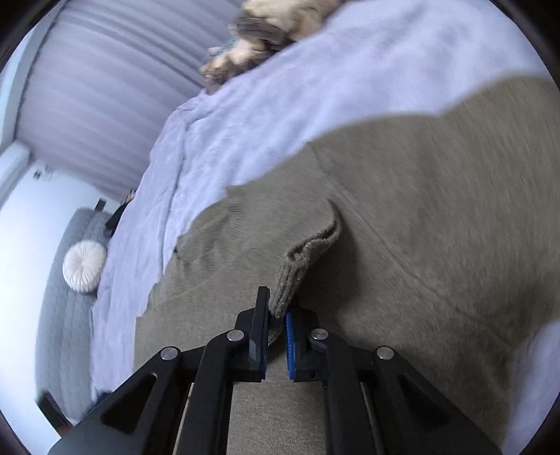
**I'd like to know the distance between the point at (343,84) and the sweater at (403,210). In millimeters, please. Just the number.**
150

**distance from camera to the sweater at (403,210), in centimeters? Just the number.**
10.2

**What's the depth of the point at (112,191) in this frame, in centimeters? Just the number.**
178.2

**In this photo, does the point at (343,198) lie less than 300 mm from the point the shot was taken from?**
yes

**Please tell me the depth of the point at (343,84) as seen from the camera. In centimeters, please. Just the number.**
16.3

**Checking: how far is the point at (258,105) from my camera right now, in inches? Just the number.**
10.0

